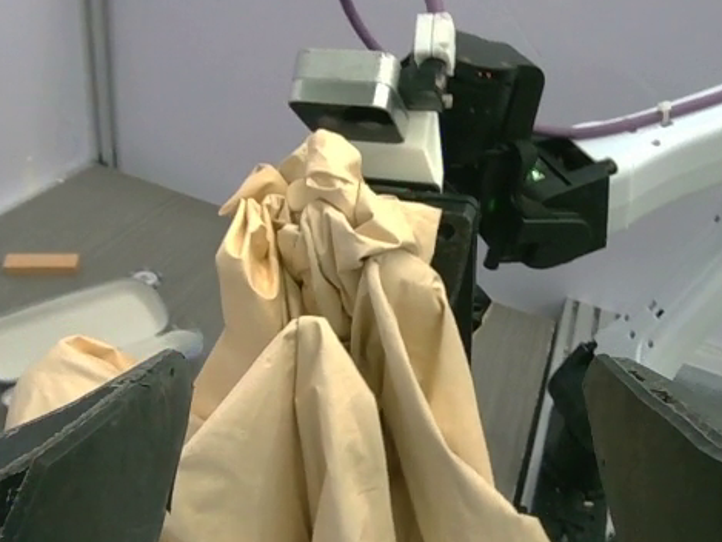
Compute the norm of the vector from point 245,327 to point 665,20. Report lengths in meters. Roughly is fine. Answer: It comes to 0.66 m.
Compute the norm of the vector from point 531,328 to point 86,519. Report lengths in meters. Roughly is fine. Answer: It comes to 0.79 m.
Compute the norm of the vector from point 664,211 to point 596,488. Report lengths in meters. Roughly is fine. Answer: It comes to 0.36 m.
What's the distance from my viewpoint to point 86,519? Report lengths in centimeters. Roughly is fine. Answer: 10 cm or so.
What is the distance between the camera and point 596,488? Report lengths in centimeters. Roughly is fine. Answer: It's 61 cm away.
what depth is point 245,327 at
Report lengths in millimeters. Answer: Looks like 213 mm.
